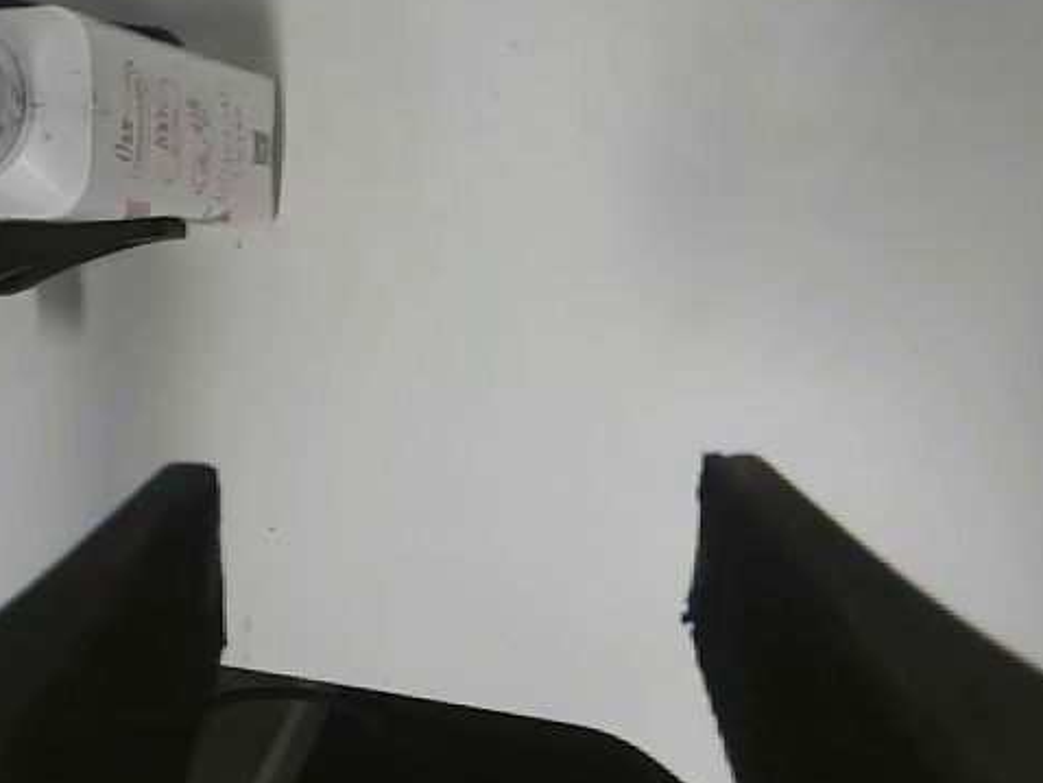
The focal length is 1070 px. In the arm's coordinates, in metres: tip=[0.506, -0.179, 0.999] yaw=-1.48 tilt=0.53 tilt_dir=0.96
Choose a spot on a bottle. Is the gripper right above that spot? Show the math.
Bottle: at (127, 125)
Spot straight below the gripper: (745, 332)
Error right in the image ≈ -0.153 m
Error up in the image ≈ 0.060 m
Image right, in the arm's axes = (cos(yaw), sin(yaw)) = (cos(-1.48), sin(-1.48)) = (0.091, -0.996)
Image up, in the arm's axes = (-sin(yaw), cos(yaw)) = (0.996, 0.091)
Move = error right * image right + error up * image up = -0.153 * (0.091, -0.996) + 0.060 * (0.996, 0.091) = (0.046, 0.158) m
Goal = tip + move = (0.506, -0.179) + (0.046, 0.158) = (0.552, -0.021) m
Length of the move = sqrt(0.046^2 + 0.158^2) = 0.165 m
Lined up (within 0.02 m)? 0.165 >= 0.02, so no
